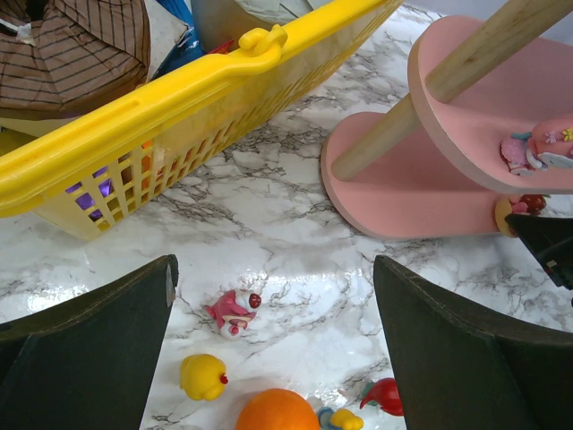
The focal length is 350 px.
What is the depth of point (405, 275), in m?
0.115
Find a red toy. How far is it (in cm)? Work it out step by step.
Position in the image: (234, 313)
Edges: (223, 294), (247, 324)
Apparent size = √((247 - 223)² + (324 - 294)²) = 38 px
True size ≈ 3.6 cm
Depth = focal length × true size / apparent size = 350 × 3.6 / 38 = 33.2 cm
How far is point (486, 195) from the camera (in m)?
0.523
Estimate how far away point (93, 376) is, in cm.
8.7
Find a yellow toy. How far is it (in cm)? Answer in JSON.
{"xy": [203, 380], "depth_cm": 29.1}
